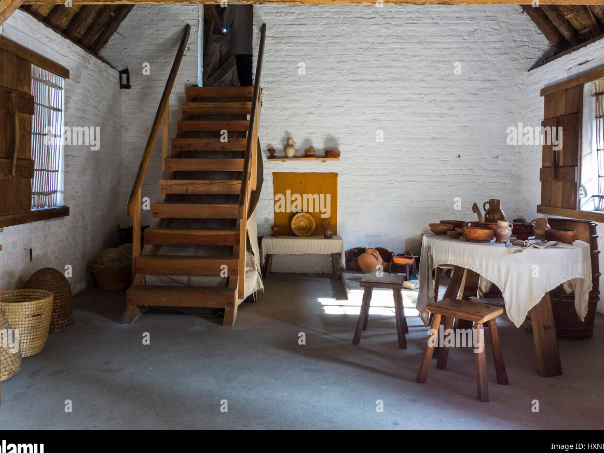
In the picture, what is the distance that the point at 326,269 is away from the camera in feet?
25.4

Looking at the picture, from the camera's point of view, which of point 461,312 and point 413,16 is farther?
point 413,16

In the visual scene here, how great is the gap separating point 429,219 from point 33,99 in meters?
5.58

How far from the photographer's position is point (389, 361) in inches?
150

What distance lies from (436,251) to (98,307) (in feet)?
12.1

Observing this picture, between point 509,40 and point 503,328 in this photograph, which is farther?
point 509,40

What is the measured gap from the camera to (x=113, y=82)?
704 centimetres

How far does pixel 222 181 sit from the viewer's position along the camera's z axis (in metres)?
5.48

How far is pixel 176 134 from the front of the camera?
6.76 metres

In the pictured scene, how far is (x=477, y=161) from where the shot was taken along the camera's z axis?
7587 millimetres

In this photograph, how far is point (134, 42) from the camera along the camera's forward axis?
723 cm

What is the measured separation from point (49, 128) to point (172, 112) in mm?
2043

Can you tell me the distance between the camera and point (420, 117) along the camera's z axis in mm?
7571

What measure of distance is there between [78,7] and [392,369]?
5.22 metres

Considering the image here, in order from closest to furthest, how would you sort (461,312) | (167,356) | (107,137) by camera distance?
(461,312)
(167,356)
(107,137)

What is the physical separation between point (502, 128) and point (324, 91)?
282cm

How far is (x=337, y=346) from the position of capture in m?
4.15

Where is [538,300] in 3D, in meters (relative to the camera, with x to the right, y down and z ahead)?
(1.64, 0.51, 3.38)

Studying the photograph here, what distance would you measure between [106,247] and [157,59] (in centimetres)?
287

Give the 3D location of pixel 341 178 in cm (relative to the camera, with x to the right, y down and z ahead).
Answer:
(63, -75, 771)
